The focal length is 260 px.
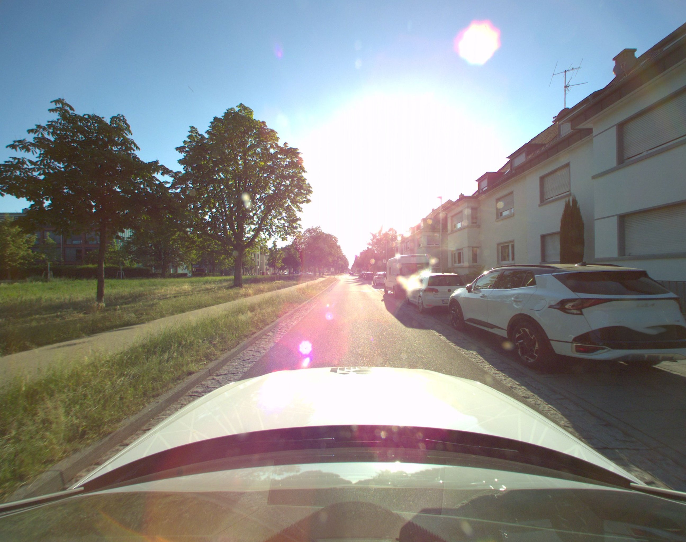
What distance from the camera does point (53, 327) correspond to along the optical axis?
17.8 feet

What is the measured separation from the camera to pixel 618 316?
333cm

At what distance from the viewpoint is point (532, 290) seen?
13.4 ft

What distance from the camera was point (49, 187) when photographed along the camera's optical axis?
6.46 m

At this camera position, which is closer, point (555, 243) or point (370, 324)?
point (370, 324)

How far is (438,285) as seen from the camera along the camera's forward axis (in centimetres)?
899

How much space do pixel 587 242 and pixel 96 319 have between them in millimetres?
17256

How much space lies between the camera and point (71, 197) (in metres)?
6.93

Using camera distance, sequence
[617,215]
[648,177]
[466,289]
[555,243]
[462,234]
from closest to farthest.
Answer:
[466,289] → [648,177] → [617,215] → [555,243] → [462,234]

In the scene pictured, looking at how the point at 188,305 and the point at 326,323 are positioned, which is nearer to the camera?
the point at 326,323

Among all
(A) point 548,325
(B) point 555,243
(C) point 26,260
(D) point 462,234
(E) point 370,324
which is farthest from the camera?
(C) point 26,260

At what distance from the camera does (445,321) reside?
24.7 ft

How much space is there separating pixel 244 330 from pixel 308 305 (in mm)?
6067

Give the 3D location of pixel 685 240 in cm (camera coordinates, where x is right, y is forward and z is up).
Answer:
(937, 713, 79)

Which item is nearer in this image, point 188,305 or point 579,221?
point 188,305

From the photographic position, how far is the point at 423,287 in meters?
9.34

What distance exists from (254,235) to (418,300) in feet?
44.4

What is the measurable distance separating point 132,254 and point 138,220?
40.0m

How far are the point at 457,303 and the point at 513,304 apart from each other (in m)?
2.27

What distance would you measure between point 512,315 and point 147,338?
6.37m

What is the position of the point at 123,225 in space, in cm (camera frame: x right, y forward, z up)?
(-733, 840, 143)

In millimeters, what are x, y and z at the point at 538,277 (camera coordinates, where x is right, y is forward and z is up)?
(3078, 4136, -122)

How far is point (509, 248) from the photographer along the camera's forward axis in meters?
17.1
